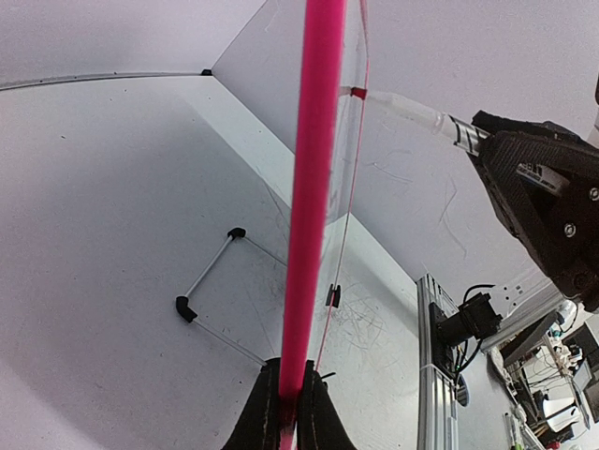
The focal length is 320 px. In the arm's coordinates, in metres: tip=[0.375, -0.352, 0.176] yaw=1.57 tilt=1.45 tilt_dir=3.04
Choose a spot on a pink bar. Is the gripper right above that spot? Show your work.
Pink bar: at (325, 14)
Spot straight below the gripper: (140, 445)
Offset right in the image ≈ -0.059 m (measured parallel to the ground, though from here the point appears right of the landing spot)
Offset up in the image ≈ -0.001 m
Image right, in the arm's axes = (cos(yaw), sin(yaw)) = (cos(1.57), sin(1.57)) = (0.001, 1.000)
Image up, in the arm's axes = (-sin(yaw), cos(yaw)) = (-1.000, 0.001)
Move = offset right × image right + offset up × image up = -0.059 × (0.001, 1.000) + (-0.001) × (-1.000, 0.001) = (0.001, -0.059) m
Goal = tip + move = (0.375, -0.352) + (0.001, -0.059) = (0.376, -0.411) m
Distance to move = √(0.001² + (-0.059)²) = 0.059 m
Lined up (within 0.02 m)? 0.059 ≥ 0.02, so no
